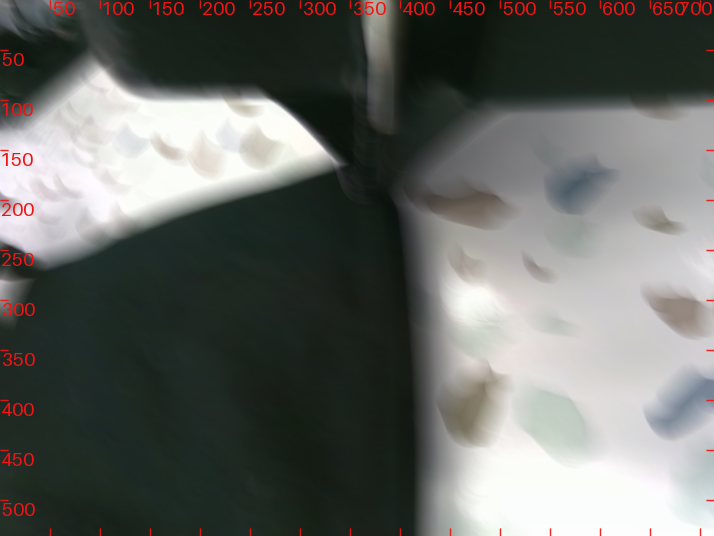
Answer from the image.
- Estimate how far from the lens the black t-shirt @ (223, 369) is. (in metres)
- 0.155 metres
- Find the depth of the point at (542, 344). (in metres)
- 0.109 metres
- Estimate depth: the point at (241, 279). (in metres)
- 0.165 metres
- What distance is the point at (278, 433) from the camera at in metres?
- 0.134 metres
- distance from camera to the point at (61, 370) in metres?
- 0.207 metres
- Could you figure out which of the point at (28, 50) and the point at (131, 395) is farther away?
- The point at (28, 50)
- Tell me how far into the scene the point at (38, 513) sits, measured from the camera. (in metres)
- 0.180 metres
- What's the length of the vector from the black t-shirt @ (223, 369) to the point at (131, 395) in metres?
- 0.052 metres
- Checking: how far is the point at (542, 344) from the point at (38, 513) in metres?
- 0.210 metres
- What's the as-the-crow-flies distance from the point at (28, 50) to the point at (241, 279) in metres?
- 0.439 metres
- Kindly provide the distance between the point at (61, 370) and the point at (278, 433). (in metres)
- 0.137 metres
